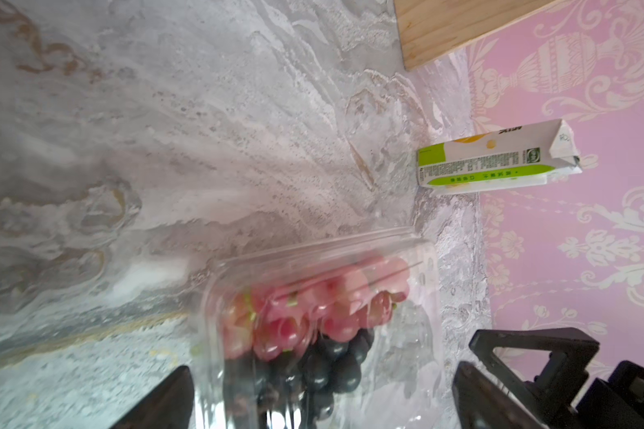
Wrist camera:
The small white-green carton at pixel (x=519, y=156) - up or down from the gripper axis in the wrist image? Answer: Go up to aim at the small white-green carton.
Still short of the small white-green carton after the jaws advance 40 centimeters straight ahead? (Y/N) Answer: N.
Which way is the small white-green carton, left or right of the gripper jaws? Answer: My answer: right.
